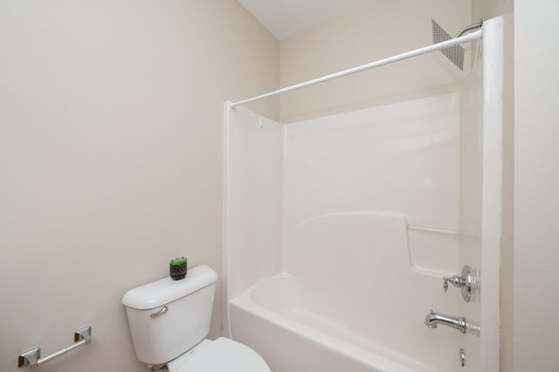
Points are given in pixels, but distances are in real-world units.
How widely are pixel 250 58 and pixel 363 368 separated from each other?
2.00 meters

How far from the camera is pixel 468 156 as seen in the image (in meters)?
1.04

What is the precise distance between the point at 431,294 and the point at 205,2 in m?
2.29

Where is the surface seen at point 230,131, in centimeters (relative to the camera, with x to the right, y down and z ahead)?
(-32, -36, 137)

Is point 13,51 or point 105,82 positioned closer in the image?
point 13,51

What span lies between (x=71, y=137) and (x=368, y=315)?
1932mm

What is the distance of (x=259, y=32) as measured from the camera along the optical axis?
1741mm

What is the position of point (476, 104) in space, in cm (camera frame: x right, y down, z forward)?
(80, -33, 85)

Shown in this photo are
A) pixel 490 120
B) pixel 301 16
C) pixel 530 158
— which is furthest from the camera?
pixel 301 16

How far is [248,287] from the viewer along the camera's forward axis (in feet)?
4.95

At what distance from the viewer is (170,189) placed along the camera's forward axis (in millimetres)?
1101

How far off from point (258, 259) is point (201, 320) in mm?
624

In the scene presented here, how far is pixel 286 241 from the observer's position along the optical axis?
6.11 feet

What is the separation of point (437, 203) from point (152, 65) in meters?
1.79

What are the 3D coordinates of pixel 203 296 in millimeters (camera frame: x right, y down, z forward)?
(-388, 567, 1069)

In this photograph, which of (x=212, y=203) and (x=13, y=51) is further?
(x=212, y=203)

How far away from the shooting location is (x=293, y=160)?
1.86 m

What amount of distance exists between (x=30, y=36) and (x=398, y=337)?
232cm

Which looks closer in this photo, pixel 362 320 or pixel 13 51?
pixel 13 51

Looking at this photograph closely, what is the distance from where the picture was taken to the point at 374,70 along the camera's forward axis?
1538 millimetres

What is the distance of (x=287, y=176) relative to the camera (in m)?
1.88

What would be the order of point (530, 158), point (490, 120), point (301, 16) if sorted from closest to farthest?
point (530, 158)
point (490, 120)
point (301, 16)

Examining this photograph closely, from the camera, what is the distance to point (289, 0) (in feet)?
4.99
